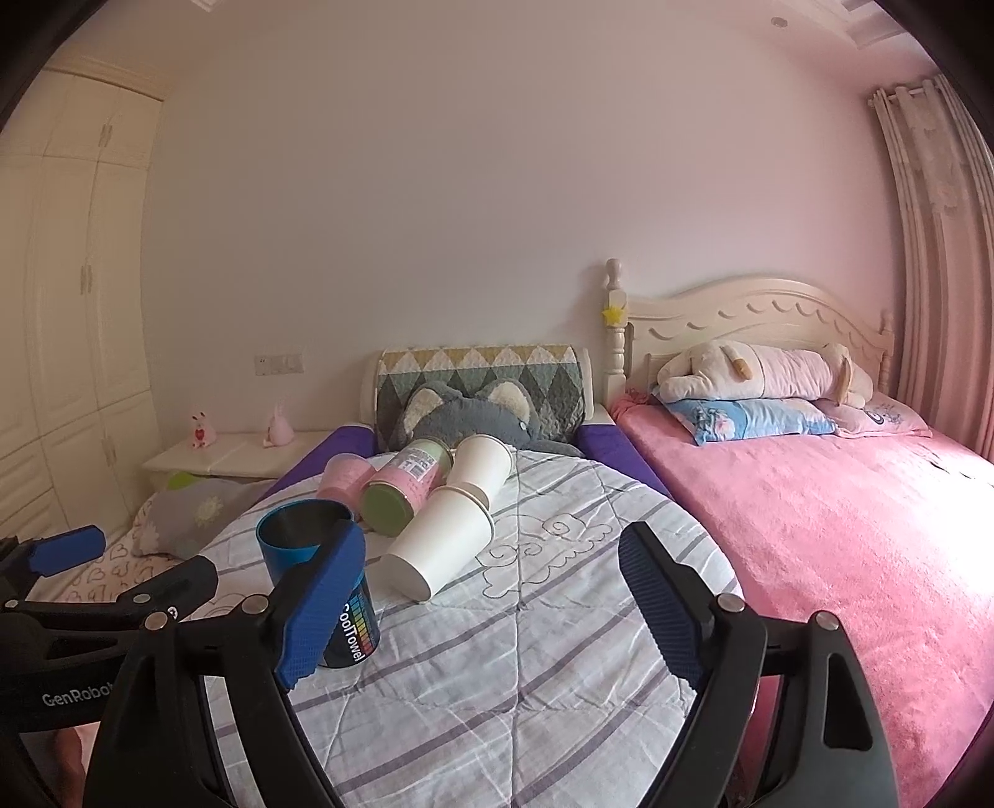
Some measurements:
Tell me the coordinates of the paper cup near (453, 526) in the camera's frame of reference, where the axes are x right, y up, z backward, in mm. -> (-30, -82, -311)
so where's the plush toy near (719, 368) relative to the camera? x, y, z please, in mm, axes x right, y up, z backward. -> (741, 186, -1066)
